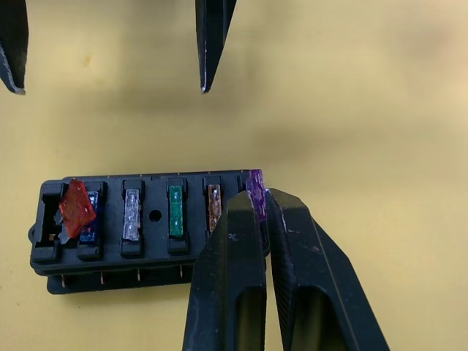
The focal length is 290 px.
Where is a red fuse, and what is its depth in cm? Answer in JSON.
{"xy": [75, 207], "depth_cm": 10.2}
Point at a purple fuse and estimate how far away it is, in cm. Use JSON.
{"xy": [256, 189], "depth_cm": 10.4}
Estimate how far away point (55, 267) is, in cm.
10.4
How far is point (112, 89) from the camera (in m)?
0.16
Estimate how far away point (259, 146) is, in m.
0.16
